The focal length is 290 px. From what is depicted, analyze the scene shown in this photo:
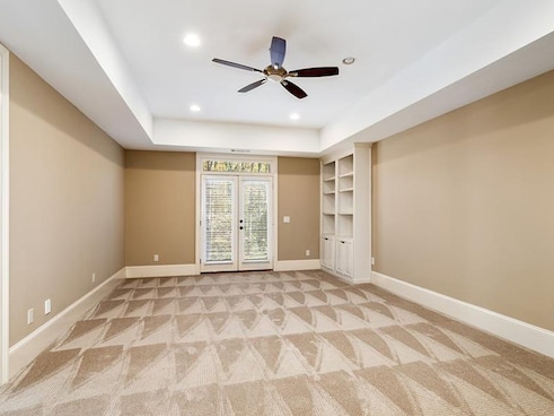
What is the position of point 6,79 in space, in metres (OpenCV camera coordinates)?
(-2.02, -0.95, 2.23)

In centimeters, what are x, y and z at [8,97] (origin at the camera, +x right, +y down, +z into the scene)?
(-204, -83, 226)

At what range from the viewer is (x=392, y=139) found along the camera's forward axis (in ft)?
15.8

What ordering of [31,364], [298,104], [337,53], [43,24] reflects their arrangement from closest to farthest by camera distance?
[43,24], [31,364], [337,53], [298,104]

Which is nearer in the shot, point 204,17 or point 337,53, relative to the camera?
point 204,17

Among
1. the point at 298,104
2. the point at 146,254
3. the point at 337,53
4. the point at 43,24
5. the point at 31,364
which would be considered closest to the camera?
the point at 43,24

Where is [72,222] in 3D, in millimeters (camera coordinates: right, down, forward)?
(-2416, 174, 3446)

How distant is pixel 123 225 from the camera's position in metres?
5.74

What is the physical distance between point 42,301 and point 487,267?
15.0 ft

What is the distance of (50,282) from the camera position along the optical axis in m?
2.88

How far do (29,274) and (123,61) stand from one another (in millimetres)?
2354

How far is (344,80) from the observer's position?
384 centimetres

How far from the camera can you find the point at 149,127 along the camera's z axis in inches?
197

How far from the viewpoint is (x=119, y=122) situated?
4.10 m

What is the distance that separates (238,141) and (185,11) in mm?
3194

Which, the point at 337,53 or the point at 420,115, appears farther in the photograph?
the point at 420,115

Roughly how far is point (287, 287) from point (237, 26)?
381 centimetres

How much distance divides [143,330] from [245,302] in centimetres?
141

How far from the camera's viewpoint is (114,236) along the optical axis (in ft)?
16.8

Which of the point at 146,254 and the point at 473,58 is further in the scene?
the point at 146,254

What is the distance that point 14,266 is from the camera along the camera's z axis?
2325mm

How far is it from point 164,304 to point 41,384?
1.94 metres

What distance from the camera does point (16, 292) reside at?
7.68 feet
